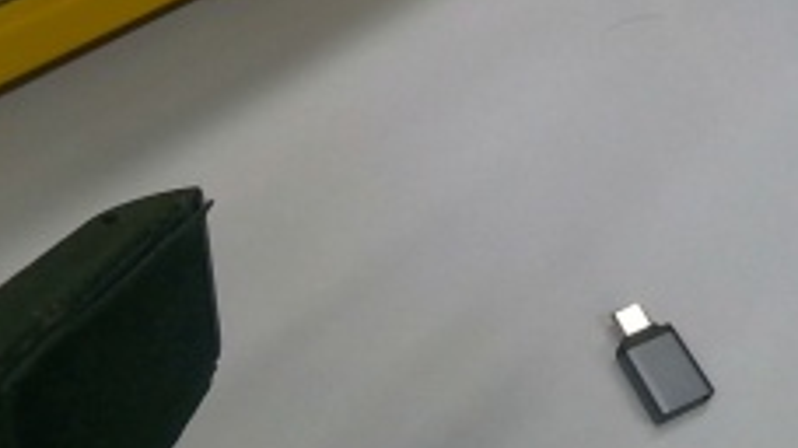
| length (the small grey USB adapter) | 2.6 centimeters. |
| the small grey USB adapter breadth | 1.4 centimeters. |
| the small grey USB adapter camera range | 16.4 centimeters. |
